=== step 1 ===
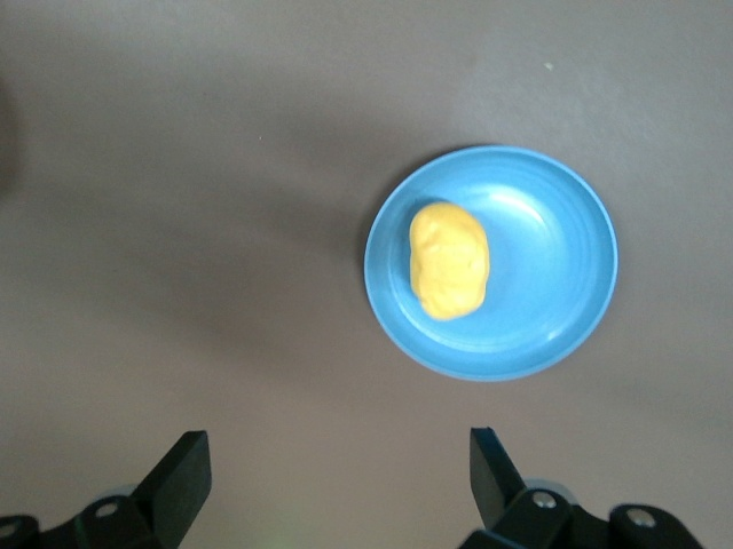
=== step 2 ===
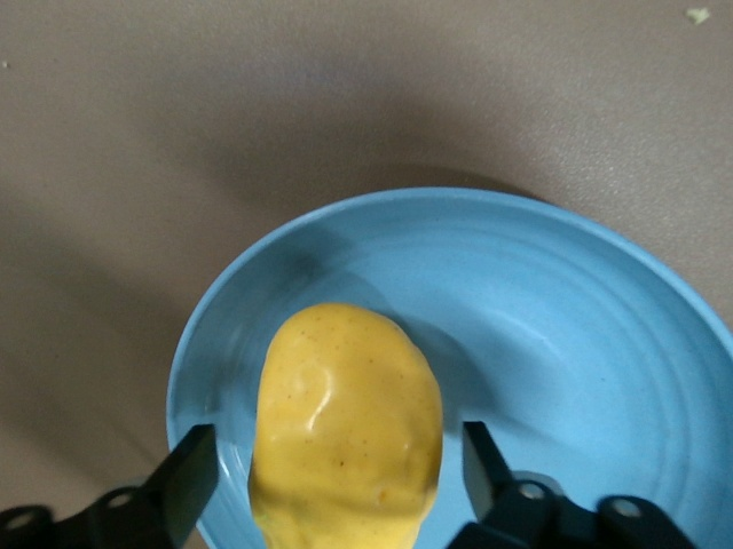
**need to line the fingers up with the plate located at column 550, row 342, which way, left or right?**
right

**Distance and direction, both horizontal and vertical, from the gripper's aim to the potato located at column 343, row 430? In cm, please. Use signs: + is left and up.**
-0.4, 2.5

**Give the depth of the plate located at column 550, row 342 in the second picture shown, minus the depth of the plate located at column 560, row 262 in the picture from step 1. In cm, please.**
-21.3

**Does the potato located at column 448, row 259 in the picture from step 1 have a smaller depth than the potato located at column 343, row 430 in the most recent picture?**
No

